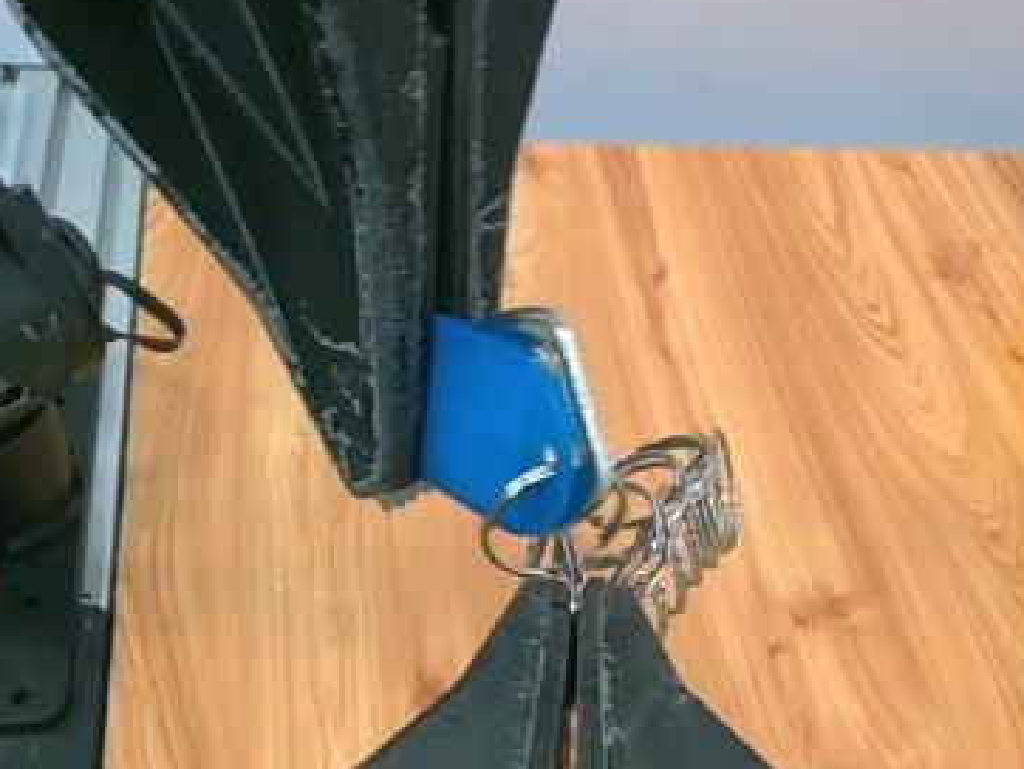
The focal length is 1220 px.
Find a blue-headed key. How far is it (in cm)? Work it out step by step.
Location: (513, 456)
Opposite edges: (514, 312), (514, 532)
Span in the image = 532 − 312 = 220 px
Actual span ≈ 2.5 cm
Depth = focal length × actual span ÷ span in the image = 1220 × 2.5 ÷ 220 = 13.9 cm
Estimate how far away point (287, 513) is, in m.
0.504
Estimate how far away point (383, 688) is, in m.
0.459
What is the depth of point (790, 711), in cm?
47.8
